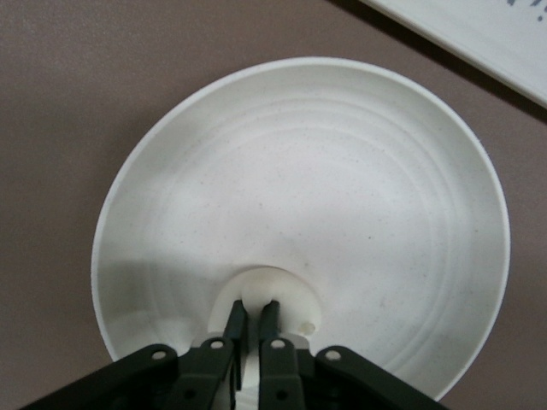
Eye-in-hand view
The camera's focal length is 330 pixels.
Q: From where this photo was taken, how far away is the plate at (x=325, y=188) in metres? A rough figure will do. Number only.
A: 0.17
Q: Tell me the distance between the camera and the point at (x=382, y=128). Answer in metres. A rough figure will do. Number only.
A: 0.16
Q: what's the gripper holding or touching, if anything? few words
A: maybe the pale rounded object, contact unclear
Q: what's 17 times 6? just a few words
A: It's 102
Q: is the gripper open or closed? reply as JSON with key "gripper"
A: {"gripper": "nearly closed"}
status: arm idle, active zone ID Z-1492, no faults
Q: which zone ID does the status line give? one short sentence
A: The active zone ID is Z-1492.
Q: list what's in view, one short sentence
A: A round white dish, a pale rounded object, black gripper fingers, and the corner of a white item with dark markings on a brownish surface.
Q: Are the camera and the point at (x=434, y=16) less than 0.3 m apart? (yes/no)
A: yes
